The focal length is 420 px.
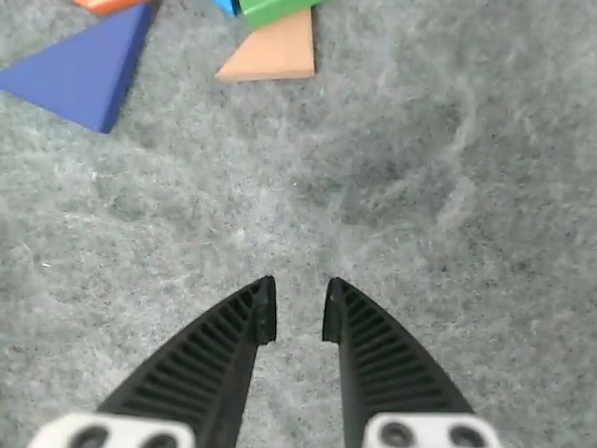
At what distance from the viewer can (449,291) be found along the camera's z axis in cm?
16.0

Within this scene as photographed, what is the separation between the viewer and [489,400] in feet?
0.536

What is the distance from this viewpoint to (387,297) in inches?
6.36

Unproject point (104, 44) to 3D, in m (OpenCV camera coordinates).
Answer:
(-0.072, -0.064, 0.150)

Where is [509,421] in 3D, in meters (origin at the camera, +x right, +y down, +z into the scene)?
(0.079, 0.076, 0.164)

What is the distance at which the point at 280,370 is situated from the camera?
16.8cm

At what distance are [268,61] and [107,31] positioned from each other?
5.9cm

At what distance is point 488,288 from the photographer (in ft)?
0.521

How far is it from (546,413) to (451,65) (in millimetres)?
136

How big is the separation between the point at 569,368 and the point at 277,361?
4.40 inches

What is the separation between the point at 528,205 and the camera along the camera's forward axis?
0.506ft

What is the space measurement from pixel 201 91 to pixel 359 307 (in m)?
0.100

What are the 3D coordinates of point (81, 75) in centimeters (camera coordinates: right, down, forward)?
(-8.1, -5.3, 15.1)

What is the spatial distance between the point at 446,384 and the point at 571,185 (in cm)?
10.5

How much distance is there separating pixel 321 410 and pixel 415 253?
0.073m

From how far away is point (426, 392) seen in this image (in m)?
0.086

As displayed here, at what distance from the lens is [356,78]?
15.4 cm

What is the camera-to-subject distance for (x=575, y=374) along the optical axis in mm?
160
